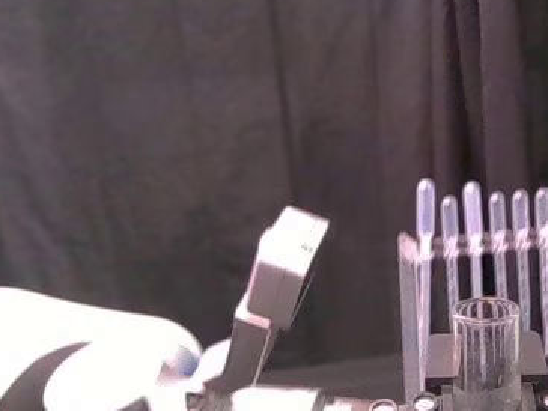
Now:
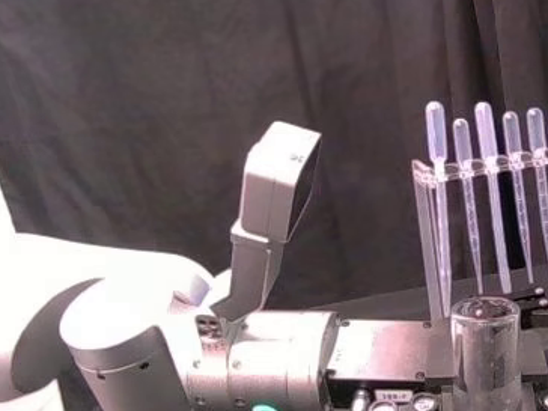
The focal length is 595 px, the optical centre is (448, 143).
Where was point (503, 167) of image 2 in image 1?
[486, 249]
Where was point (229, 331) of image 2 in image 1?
[216, 407]
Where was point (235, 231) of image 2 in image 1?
[239, 312]
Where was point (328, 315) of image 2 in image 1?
[315, 394]
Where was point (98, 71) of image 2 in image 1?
[81, 109]
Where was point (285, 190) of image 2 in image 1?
[294, 279]
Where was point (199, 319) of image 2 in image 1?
[189, 395]
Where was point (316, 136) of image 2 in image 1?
[325, 225]
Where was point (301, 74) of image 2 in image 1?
[286, 128]
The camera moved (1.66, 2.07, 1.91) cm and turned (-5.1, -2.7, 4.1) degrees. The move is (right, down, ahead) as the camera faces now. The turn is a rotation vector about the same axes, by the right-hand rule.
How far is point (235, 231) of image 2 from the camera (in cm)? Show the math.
In image 1: (239, 312)
Lens distortion: small
With the camera's turn undone = (239, 312) rotated by (5.1, 2.7, -4.1) degrees = (284, 267)
Parallax in x = 284 - 235 = 49 px
Pixels from centre = 284 - 448 = -164 px
Depth = (focal length * move right - pixels from centre * move ahead) / parallax = (595 * 1.66 - (-164) * 1.91) / 49 = (987.7 - (-313.24)) / 49 = 1300.94 / 49 = 26.5 cm
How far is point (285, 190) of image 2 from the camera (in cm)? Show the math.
In image 1: (294, 279)
Lens distortion: small
With the camera's turn undone = (294, 279) rotated by (5.1, 2.7, -4.1) degrees = (334, 232)
Parallax in x = 334 - 285 = 49 px
Pixels from centre = 334 - 448 = -114 px
Depth = (focal length * move right - pixels from centre * move ahead) / parallax = (595 * 1.66 - (-114) * 1.91) / 49 = (987.7 - (-217.74)) / 49 = 1205.44 / 49 = 24.6 cm
